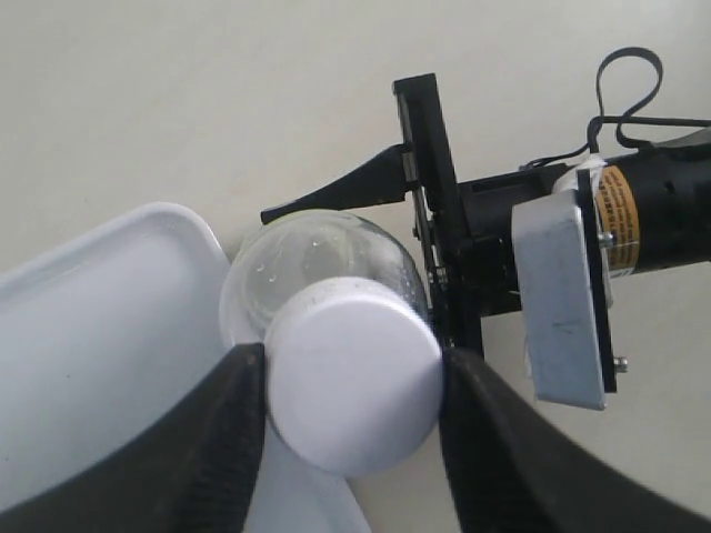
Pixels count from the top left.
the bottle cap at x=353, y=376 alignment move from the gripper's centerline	left: 0.2 cm, then up: 1.4 cm
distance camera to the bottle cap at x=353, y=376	10.0 cm
